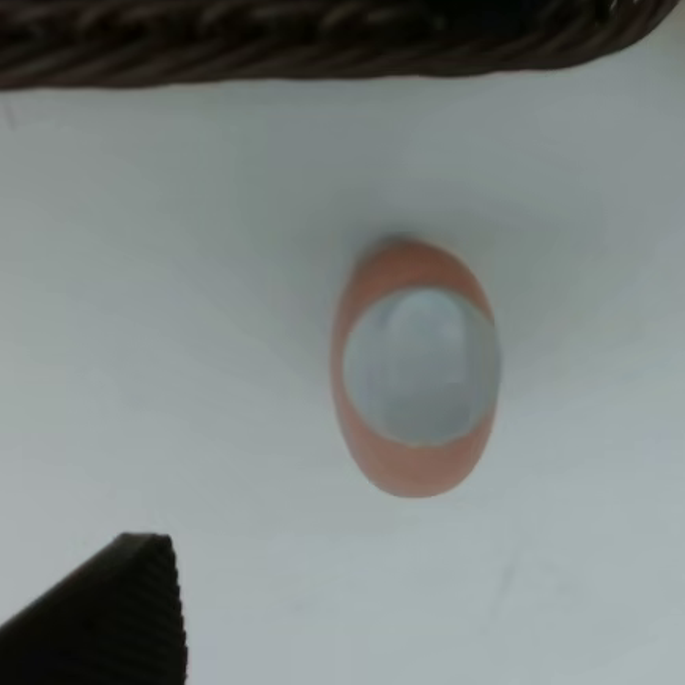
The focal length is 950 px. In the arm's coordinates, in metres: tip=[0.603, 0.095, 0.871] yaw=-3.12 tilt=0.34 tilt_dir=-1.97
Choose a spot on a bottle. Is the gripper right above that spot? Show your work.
Bottle: pixel (414, 366)
Where the gripper would land: (455, 454)
Gap right in the image ~ -0.008 m
Gap up in the image ~ 0.017 m
Image right, in the arm's axes = (cos(yaw), sin(yaw)) = (cos(-3.12), sin(-3.12)) = (-1.000, -0.022)
Image up, in the arm's axes = (-sin(yaw), cos(yaw)) = (0.022, -1.000)
Move = gap right * image right + gap up * image up = -0.008 * (-1.000, -0.022) + 0.017 * (0.022, -1.000) = (0.008, -0.017) m
Goal = tip + move = (0.603, 0.095) + (0.008, -0.017) = (0.611, 0.078) m
Length of the move = sqrt(0.008**2 + (-0.017)**2) = 0.019 m
Lined up (within 0.02 m)? 0.019 < 0.02, so yes
